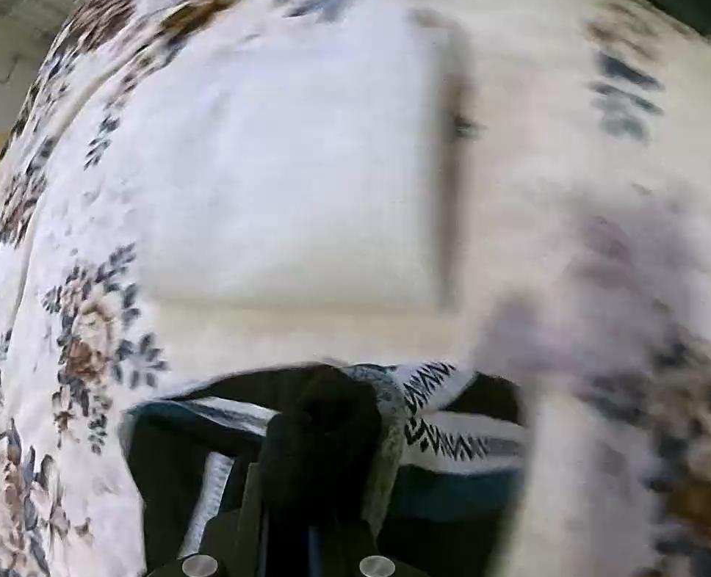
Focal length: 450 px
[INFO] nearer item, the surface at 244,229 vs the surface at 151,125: The surface at 244,229
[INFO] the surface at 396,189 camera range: 0.32 m
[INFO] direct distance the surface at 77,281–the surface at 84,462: 0.21 m
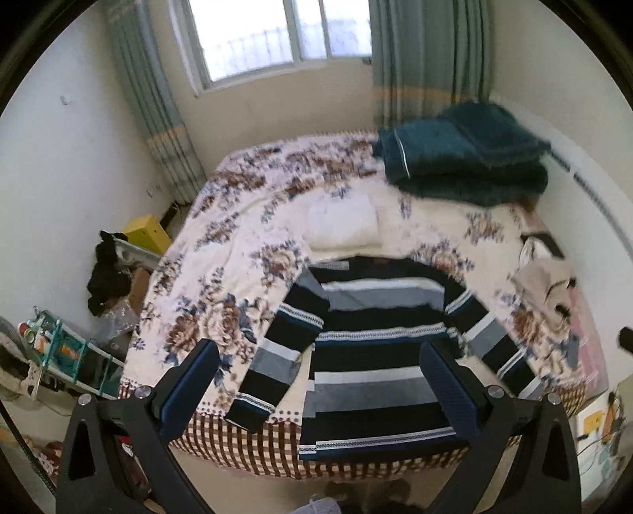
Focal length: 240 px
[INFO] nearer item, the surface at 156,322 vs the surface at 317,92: The surface at 156,322
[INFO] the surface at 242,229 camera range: 0.95 m
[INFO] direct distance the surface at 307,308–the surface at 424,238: 0.49 m
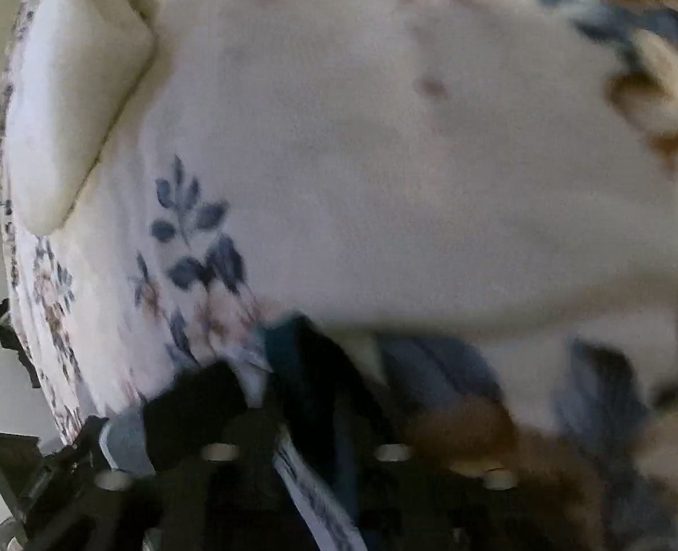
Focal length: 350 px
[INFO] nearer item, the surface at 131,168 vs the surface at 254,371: The surface at 254,371
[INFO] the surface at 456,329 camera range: 0.10 m
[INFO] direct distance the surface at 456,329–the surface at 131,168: 0.19 m
